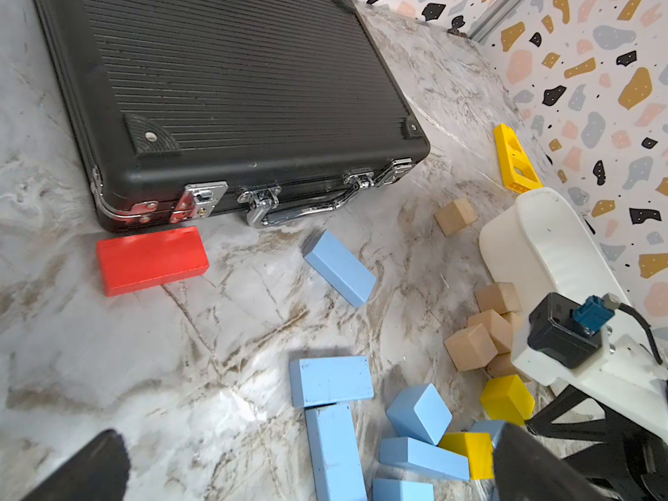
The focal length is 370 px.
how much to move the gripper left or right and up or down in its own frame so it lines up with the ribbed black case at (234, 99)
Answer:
0.051 meters left / 0.053 meters up
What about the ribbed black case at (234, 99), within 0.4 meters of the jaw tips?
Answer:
yes
